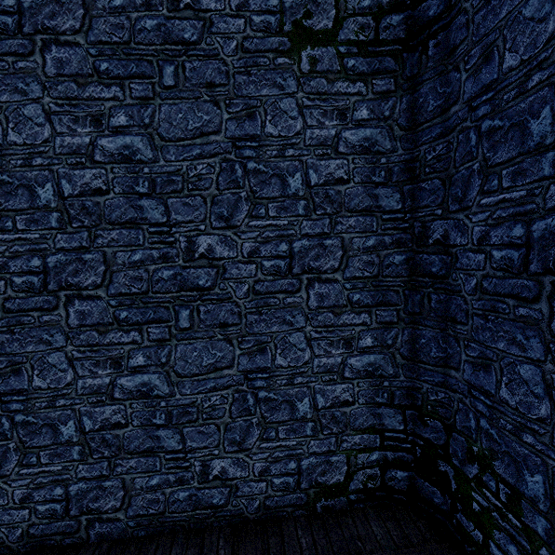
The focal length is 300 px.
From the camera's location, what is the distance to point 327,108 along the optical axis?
446 centimetres

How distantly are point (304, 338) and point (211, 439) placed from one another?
2121 millimetres

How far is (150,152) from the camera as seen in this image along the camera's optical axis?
421 cm

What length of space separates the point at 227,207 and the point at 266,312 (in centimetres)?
168

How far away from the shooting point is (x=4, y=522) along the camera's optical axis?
4328 millimetres

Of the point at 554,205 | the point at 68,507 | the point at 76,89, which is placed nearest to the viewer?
the point at 554,205

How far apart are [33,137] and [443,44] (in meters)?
5.70

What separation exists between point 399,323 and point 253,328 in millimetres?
2298

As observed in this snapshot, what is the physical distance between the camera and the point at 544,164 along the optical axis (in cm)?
280

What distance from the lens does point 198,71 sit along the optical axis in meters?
4.21

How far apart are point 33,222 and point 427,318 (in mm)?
5824

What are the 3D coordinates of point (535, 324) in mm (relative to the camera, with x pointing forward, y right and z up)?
(2954, 2523, -460)

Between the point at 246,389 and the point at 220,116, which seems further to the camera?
the point at 246,389

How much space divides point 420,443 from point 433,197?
3770 mm

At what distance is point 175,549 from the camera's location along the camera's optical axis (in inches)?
171

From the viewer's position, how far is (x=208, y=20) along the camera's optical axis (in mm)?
4181

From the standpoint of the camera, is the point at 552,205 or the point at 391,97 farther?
the point at 391,97

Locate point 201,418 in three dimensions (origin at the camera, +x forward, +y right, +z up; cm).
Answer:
(456, -117, -217)

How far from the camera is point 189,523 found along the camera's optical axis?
15.3ft

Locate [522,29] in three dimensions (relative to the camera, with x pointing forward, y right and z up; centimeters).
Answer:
(294, 239, 241)

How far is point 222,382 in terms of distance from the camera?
4560mm

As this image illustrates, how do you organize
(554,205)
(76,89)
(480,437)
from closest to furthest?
(554,205)
(480,437)
(76,89)

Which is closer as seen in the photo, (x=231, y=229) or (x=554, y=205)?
(x=554, y=205)
